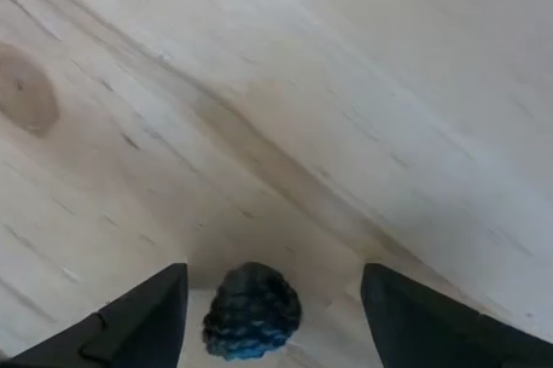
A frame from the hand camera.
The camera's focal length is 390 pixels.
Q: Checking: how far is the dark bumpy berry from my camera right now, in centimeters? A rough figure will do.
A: I'd estimate 9 centimeters.
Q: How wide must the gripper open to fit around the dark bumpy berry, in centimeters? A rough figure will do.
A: Around 2 centimeters, I'd say.
